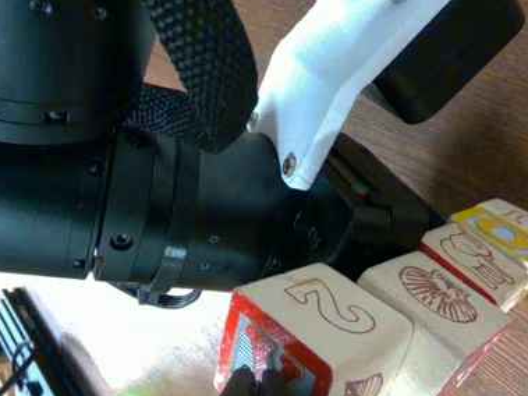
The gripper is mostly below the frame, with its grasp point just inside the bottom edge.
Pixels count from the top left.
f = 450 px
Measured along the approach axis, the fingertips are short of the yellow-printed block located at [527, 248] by 0.06 meters.
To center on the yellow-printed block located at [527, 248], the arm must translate right.
